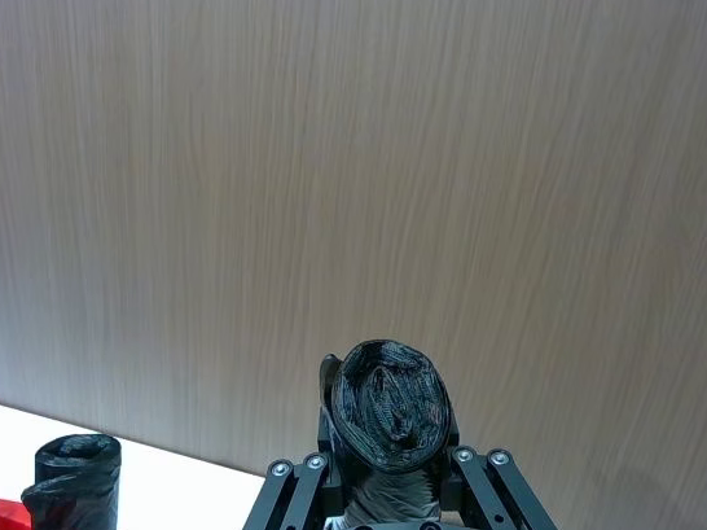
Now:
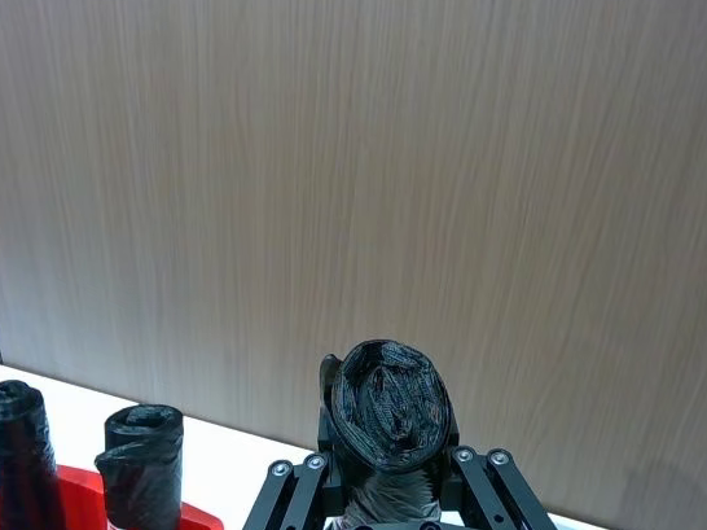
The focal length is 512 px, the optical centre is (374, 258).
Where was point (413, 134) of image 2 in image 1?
[365, 161]
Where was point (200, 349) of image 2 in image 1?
[147, 372]
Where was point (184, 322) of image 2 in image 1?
[131, 344]
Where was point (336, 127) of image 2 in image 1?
[288, 152]
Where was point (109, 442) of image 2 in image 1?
[39, 474]
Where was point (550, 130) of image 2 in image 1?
[497, 162]
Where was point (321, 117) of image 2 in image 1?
[274, 142]
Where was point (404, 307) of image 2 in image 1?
[355, 332]
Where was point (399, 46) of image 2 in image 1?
[351, 75]
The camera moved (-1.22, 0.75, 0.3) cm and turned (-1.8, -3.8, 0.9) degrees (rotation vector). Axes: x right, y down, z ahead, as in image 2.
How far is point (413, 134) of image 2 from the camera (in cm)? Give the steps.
Match in image 1: (365, 161)
Lens distortion: small
Without the rotation = (365, 161) rotated by (1.8, 3.8, -0.9) degrees = (397, 144)
Parallax in x = 397 - 413 = -16 px
Pixels from centre = 397 - 374 = 23 px
Depth = (focal length * move right - pixels from centre * move ahead) / parallax = (512 * (-1.22) - 23 * 0.3) / (-16) = (-624.64 - 6.9) / (-16) = -631.54 / (-16) = 39.5 cm
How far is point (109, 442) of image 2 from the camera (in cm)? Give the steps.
Match in image 1: (39, 474)
Lens distortion: small
Without the rotation = (39, 474) rotated by (1.8, 3.8, -0.9) degrees = (92, 452)
Parallax in x = 92 - 109 = -17 px
Pixels from centre = 92 - 374 = -282 px
Depth = (focal length * move right - pixels from centre * move ahead) / parallax = (512 * (-1.22) - (-282) * 0.3) / (-17) = (-624.64 - (-84.6)) / (-17) = -540.04 / (-17) = 31.8 cm
